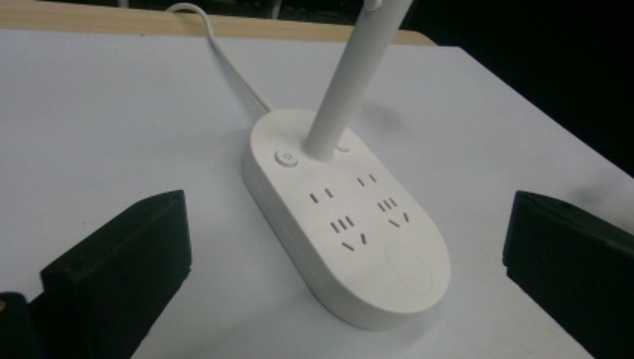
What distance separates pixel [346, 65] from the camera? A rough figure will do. 0.19 m
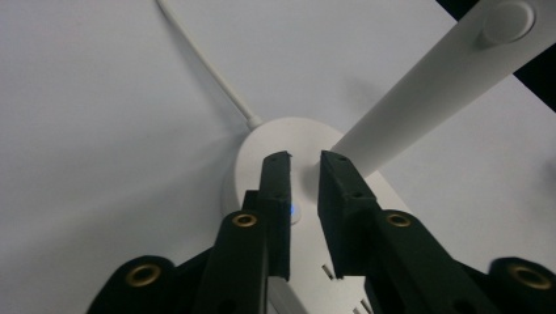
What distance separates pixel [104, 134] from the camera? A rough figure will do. 0.16 m
